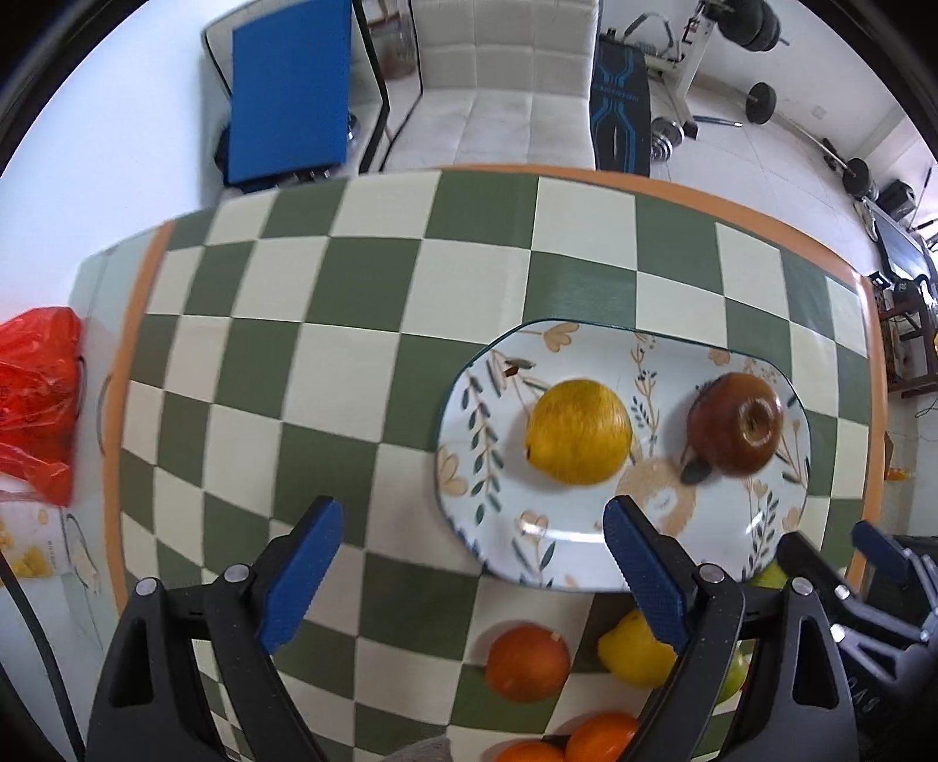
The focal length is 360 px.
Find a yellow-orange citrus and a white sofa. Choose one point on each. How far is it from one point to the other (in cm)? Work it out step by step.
Yellow-orange citrus: at (578, 431), depth ≈ 17.8 cm
White sofa: at (499, 106), depth ≈ 62.0 cm
Difference across the image ≈ 68.0 cm
Depth difference = 62.0 - 17.8 = 44.2 cm
Total distance = √(difference across the image² + depth difference²) = √(68.0² + 44.2²) = 81.1 cm
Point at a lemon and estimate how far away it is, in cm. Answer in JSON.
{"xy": [636, 651], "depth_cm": 16.7}
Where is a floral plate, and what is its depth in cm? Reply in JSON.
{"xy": [563, 551], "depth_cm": 20.8}
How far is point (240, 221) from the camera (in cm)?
27.8
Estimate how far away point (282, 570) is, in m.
0.073
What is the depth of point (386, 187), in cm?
26.7
